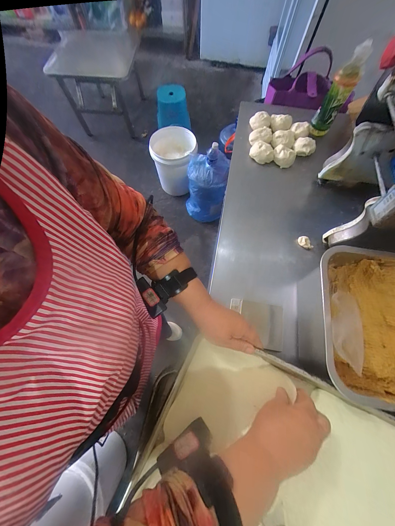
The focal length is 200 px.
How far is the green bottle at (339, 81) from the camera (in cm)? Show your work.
Endpoints: (370, 38), (312, 136)
True size ≈ 36.3 cm
Size in pixels = √((370 − 312)² + (136 − 38)²) = 114 px
Distance = focal length × true size ÷ size in pixels = 200 × 36.3 ÷ 114 = 63.7 cm
